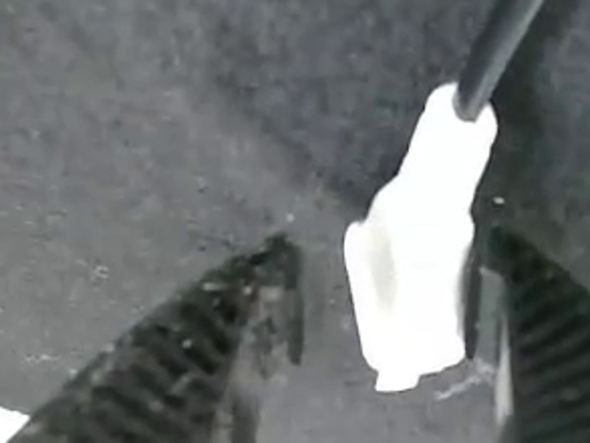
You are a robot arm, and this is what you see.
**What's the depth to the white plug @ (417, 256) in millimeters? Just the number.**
112

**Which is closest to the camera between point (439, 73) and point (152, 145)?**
point (439, 73)

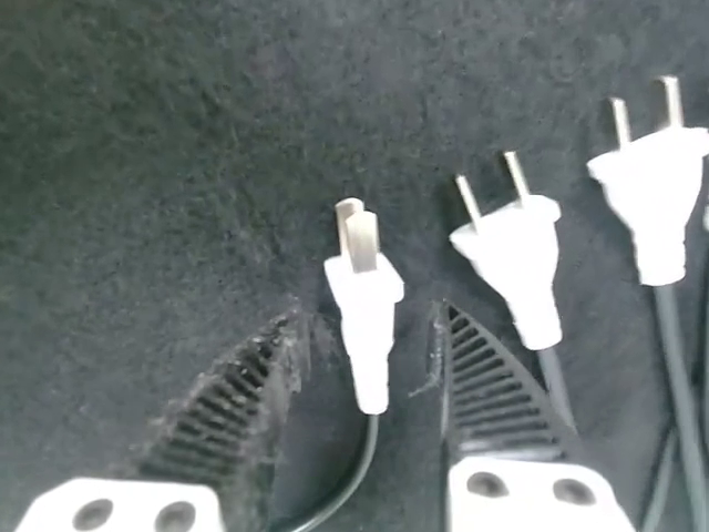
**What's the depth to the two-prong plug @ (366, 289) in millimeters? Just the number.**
115

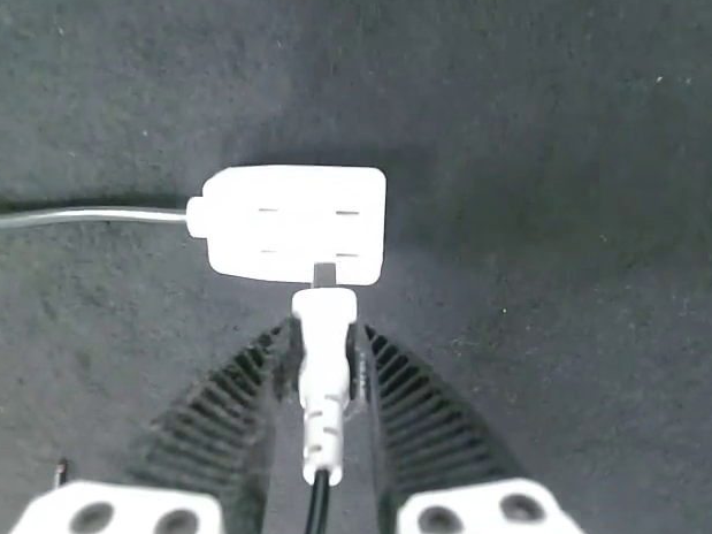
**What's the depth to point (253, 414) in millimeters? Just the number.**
97

